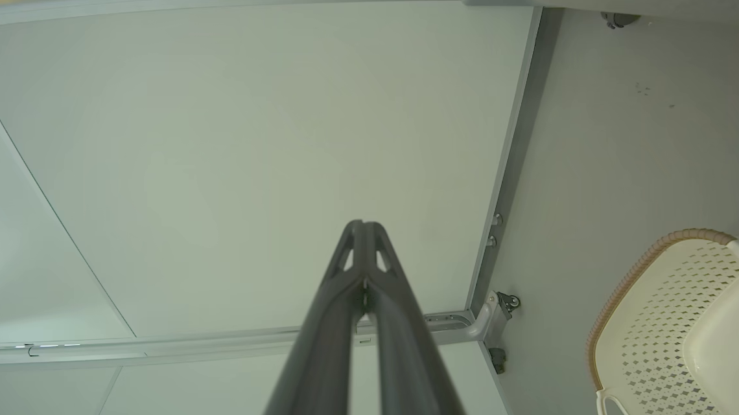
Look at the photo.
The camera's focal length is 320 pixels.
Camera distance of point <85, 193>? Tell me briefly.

76.9 cm.

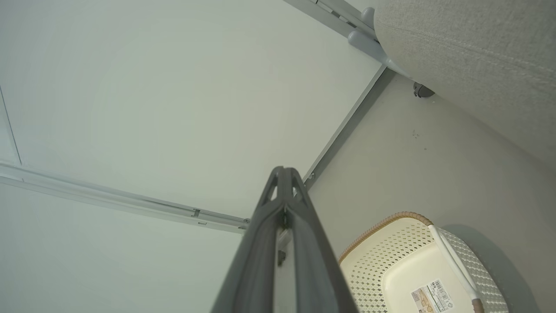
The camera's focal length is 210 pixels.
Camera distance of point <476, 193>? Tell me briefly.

43.7 cm.

